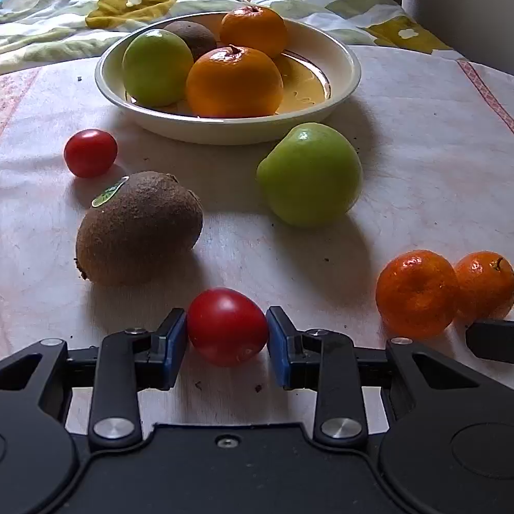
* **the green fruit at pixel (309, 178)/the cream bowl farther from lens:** the cream bowl
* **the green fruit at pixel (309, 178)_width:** 2.1in
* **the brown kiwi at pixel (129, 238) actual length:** 2.5in
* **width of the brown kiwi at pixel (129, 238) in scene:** 1.6in
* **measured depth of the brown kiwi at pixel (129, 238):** 6.4in
